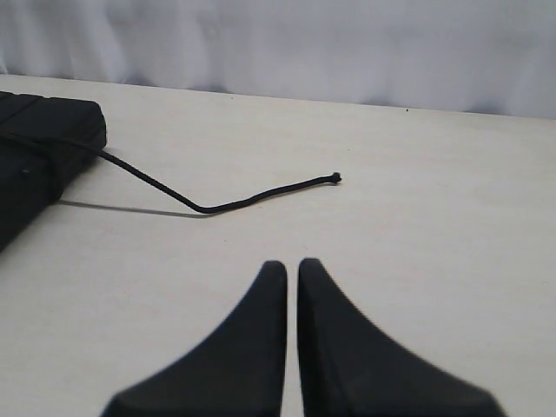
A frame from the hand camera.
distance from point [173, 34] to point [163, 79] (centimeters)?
7.8cm
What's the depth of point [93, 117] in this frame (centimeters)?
49.2cm
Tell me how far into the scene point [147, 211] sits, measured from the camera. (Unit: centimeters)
43.6cm
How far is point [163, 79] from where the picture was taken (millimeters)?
723mm
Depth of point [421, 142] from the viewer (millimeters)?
605mm
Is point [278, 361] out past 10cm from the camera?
no
